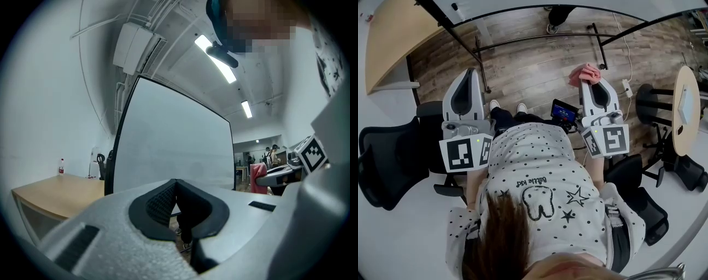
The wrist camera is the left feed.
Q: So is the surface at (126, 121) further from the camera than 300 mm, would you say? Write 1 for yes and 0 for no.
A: 1
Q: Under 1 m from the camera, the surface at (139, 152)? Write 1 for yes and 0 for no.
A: 1
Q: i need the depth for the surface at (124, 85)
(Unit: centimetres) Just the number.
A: 170.7
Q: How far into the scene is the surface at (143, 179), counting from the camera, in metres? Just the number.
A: 0.369
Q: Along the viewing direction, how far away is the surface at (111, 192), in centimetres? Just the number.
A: 27.9
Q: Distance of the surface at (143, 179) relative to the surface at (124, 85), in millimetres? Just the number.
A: 2351
